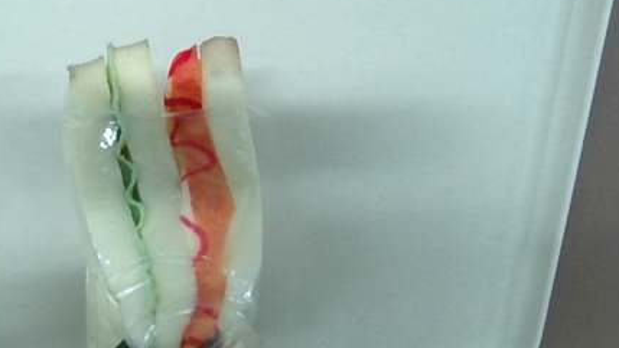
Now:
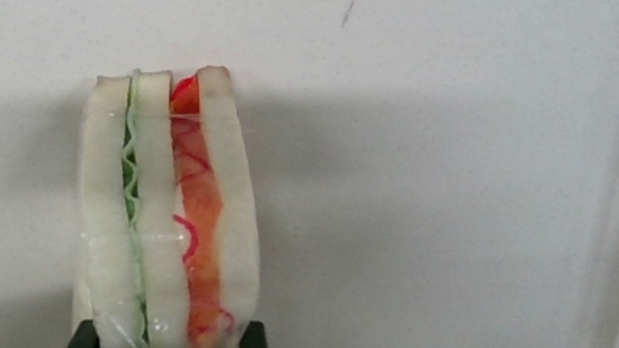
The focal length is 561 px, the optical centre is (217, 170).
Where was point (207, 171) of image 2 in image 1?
moved
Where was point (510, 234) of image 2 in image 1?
[456, 166]
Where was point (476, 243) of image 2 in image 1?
[427, 173]
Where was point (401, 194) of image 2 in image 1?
[359, 129]
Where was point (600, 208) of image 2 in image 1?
[537, 144]
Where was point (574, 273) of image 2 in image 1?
[516, 202]
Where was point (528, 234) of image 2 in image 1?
[473, 166]
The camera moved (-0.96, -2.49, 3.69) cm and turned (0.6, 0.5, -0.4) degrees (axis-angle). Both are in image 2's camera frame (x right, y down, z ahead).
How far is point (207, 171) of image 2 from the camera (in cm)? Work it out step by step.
In image 1: it moved, so can't triangulate
Depth: about 15.5 cm
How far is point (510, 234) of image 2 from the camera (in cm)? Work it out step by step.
In image 1: (456, 166)
Lens distortion: small
Corrected for the turn = (456, 166) rotated by (-0.6, -0.5, 0.4) degrees = (450, 174)
Disparity in x = 450 - 510 = -60 px
Pixels from centre = 450 - 217 = 233 px
Depth = (focal length * move right - pixels from centre * move ahead) / disparity = (561 * (-0.96) - 233 * 3.69) / (-60) = (-538.56 - 859.77) / (-60) = -1398.33 / (-60) = 23.3 cm
